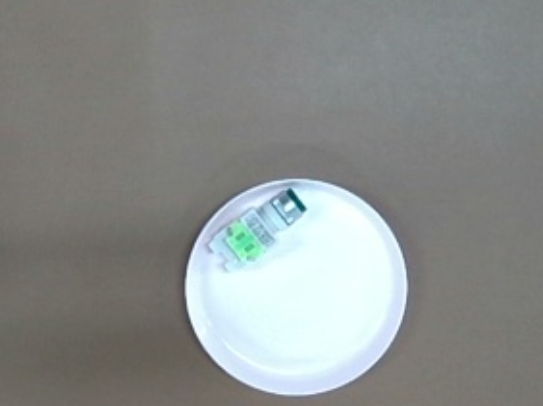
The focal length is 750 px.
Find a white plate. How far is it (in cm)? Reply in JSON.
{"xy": [301, 322], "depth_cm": 64.0}
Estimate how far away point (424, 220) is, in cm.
62.7
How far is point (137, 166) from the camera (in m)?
0.632
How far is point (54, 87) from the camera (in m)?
0.625
